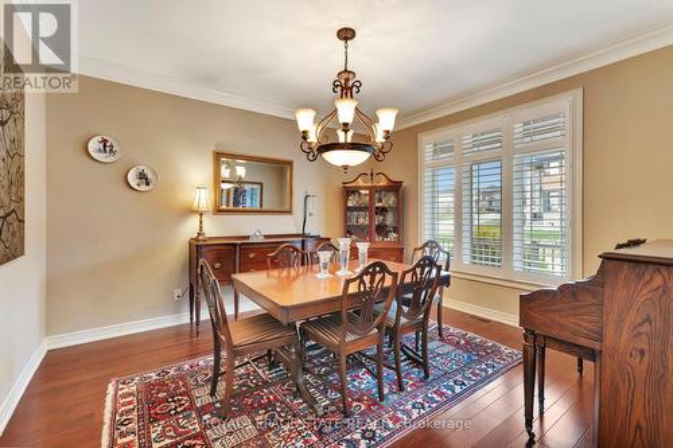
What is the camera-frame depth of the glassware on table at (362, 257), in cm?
288.1
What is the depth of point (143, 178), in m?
3.268
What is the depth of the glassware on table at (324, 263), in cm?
253.5
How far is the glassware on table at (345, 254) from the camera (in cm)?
272.3
